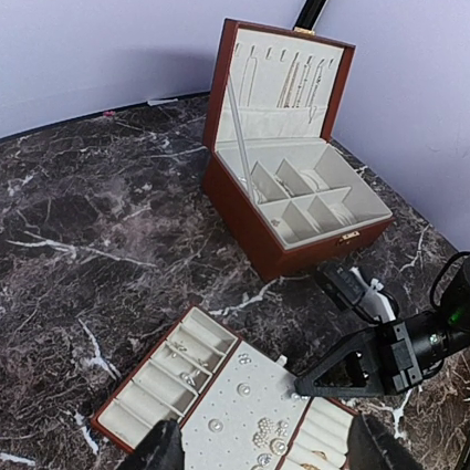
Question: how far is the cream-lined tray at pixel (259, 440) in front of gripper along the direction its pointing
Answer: I'd say 0.137 metres.

